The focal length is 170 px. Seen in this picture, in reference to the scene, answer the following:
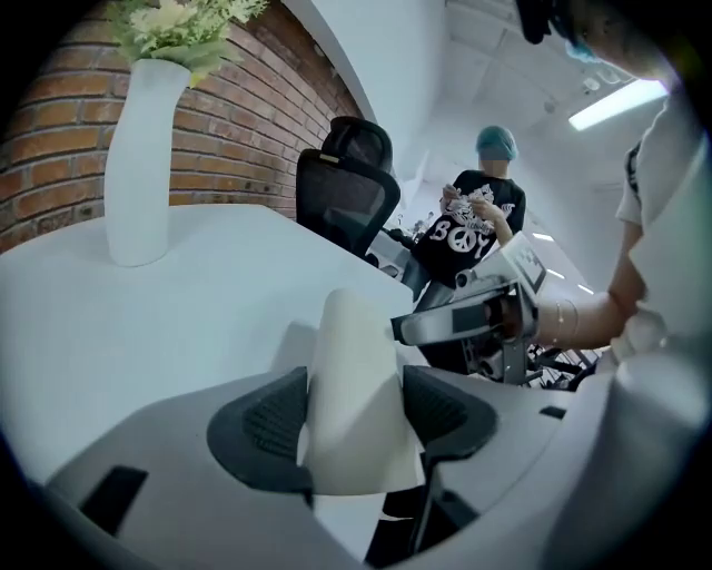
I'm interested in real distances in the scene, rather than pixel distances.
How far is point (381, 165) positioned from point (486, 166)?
63.1cm

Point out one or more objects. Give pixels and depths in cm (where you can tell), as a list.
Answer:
- person [477, 222]: 70.7 cm
- case [354, 383]
- black office chair [345, 196]: 56.3 cm

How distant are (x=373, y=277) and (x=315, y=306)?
215mm

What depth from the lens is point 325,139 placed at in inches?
18.37

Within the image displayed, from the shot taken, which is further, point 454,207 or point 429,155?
point 429,155

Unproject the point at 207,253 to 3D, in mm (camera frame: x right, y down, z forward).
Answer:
(-233, -48, 210)

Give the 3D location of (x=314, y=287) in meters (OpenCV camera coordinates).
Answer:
(-0.070, 0.006, 0.272)

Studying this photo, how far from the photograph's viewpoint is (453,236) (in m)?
0.781

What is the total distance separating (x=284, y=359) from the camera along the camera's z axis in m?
0.149

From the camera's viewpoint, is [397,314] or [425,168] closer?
[397,314]

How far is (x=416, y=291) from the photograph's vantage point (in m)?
1.010

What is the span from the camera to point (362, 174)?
0.485 meters

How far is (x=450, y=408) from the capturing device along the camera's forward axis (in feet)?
0.174

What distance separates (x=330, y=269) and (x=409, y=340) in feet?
0.834

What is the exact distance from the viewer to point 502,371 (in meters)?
0.126

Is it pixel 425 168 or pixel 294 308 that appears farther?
pixel 425 168

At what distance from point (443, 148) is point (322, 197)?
2814 mm

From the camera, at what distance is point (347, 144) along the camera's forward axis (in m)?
0.465
